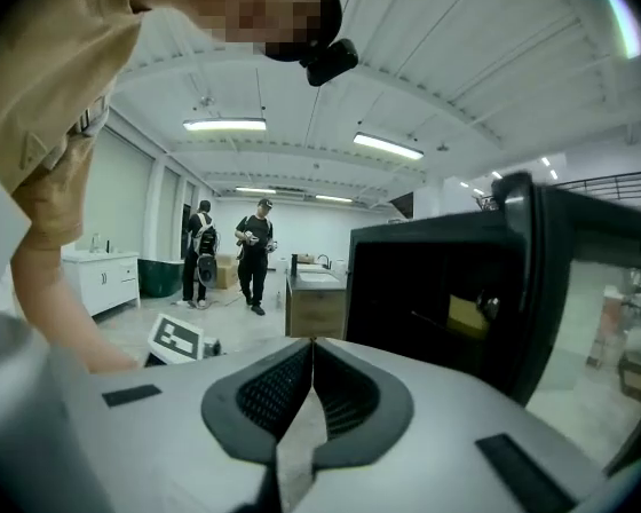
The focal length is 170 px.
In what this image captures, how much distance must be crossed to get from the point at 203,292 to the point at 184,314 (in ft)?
1.73

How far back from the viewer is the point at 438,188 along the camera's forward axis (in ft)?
10.84

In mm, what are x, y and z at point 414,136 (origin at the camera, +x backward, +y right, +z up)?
(-2609, 1786, 2241)

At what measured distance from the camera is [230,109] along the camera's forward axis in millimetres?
1999

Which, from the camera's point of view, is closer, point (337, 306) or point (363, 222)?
point (337, 306)

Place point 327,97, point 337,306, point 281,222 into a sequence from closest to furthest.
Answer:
1. point 337,306
2. point 327,97
3. point 281,222

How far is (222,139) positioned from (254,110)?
4.150ft

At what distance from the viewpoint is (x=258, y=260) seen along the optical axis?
99.94 inches

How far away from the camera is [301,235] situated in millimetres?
5109

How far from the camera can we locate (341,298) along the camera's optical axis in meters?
1.14

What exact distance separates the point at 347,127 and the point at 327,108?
24.44 inches

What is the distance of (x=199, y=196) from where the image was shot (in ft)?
14.89

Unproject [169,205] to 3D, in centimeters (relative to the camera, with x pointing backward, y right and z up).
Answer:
(-361.4, -401.1, 133.5)

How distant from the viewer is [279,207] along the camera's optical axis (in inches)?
196.26

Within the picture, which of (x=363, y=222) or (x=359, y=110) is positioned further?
(x=363, y=222)

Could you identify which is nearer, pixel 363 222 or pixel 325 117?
pixel 325 117

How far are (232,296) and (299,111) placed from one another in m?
3.42

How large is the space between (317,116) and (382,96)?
108.0 centimetres

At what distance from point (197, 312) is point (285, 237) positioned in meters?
3.28

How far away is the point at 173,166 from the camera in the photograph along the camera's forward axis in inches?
129.27

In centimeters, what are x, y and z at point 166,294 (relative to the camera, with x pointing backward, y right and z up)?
(-253.9, -285.5, -73.3)

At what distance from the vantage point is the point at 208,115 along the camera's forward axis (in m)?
2.03

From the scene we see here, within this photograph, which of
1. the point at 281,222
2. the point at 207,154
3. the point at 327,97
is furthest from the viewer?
the point at 281,222
